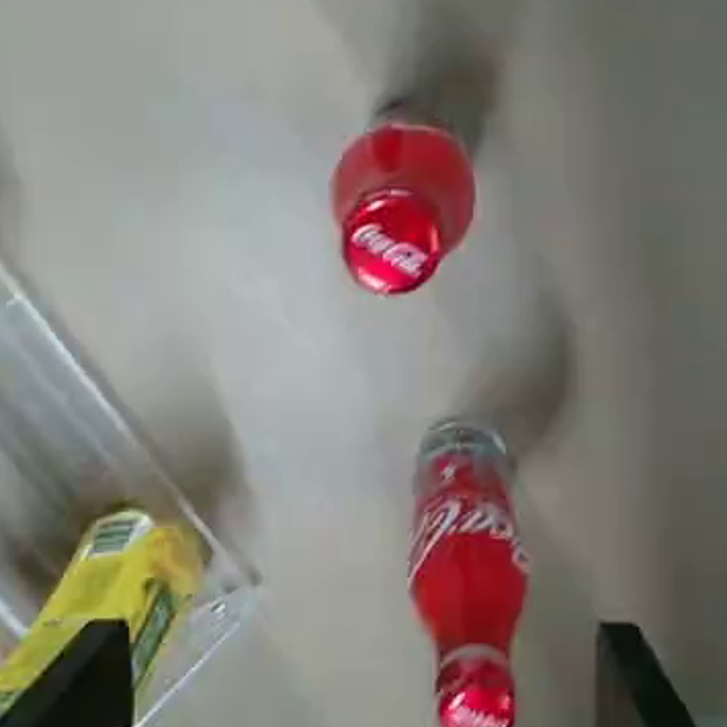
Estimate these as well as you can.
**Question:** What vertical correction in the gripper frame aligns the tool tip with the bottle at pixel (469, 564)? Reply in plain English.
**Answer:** You'd move 4.8 cm down.

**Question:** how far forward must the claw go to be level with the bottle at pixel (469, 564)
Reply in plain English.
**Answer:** 16.8 cm along the approach axis.

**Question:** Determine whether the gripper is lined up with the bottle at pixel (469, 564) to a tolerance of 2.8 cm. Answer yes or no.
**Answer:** no

